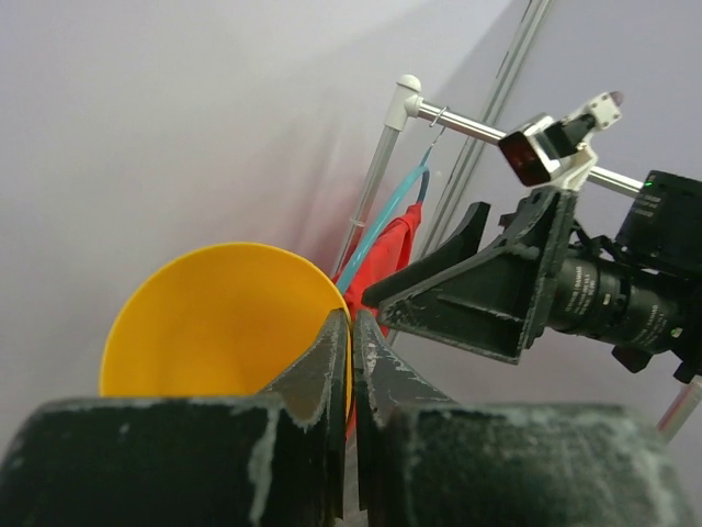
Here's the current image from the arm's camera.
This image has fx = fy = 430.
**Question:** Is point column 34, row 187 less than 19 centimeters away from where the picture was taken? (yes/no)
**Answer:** no

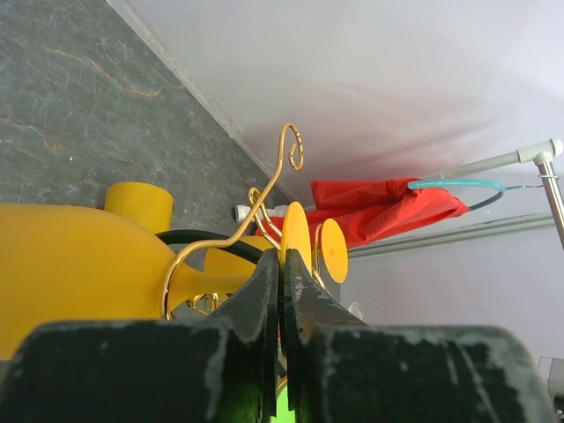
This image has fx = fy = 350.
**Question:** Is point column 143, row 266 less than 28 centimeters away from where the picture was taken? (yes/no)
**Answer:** yes

